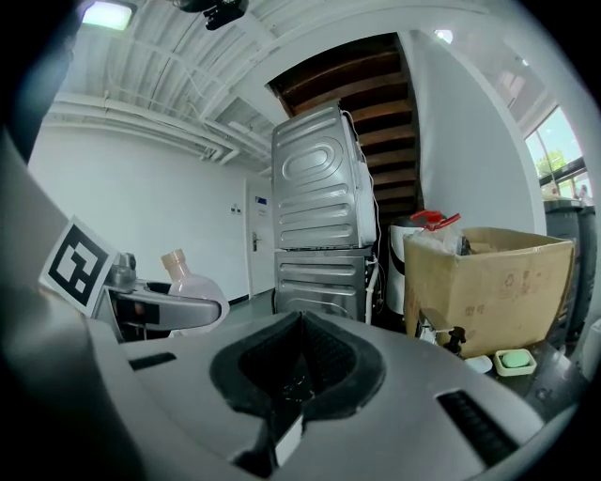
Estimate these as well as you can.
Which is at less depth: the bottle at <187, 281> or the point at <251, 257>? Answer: The bottle at <187, 281>.
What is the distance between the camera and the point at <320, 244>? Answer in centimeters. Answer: Roughly 66.3 centimeters.
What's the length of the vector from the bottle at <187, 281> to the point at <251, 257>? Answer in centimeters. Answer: Roughly 232.1 centimeters.
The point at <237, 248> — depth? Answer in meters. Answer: Roughly 2.116 meters.
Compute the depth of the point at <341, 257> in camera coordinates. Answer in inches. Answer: Roughly 24.3 inches.
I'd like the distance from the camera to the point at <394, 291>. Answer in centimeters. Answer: Roughly 104.9 centimeters.
